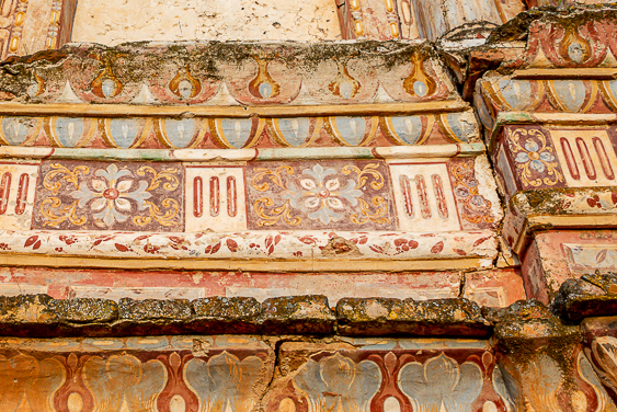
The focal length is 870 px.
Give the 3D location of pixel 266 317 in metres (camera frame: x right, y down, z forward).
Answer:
(-0.15, 0.39, 3.13)

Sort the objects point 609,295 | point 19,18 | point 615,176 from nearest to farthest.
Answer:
point 609,295
point 615,176
point 19,18

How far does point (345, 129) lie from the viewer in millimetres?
3999

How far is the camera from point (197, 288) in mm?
3527

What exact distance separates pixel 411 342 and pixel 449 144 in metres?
1.10

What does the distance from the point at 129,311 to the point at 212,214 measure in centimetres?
75

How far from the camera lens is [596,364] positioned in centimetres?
317

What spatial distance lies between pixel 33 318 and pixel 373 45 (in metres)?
2.10

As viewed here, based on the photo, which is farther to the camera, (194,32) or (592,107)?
(194,32)

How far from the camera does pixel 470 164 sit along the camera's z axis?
13.0 feet

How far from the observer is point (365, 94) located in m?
4.12

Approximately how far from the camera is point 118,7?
5266 millimetres

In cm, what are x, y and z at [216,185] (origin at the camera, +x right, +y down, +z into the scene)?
(-40, -9, 379)

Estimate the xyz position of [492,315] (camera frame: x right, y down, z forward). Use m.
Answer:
(0.64, 0.38, 3.24)

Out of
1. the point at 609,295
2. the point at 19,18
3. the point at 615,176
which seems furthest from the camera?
the point at 19,18

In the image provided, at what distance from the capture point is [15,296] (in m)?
3.10

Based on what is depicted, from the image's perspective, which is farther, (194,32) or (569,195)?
(194,32)

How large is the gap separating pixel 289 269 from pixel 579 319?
1075mm

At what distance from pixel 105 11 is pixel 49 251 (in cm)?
223

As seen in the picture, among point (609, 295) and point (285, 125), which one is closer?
point (609, 295)

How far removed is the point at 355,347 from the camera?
322 centimetres

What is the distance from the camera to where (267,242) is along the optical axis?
3.65m

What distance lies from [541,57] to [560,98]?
22 centimetres
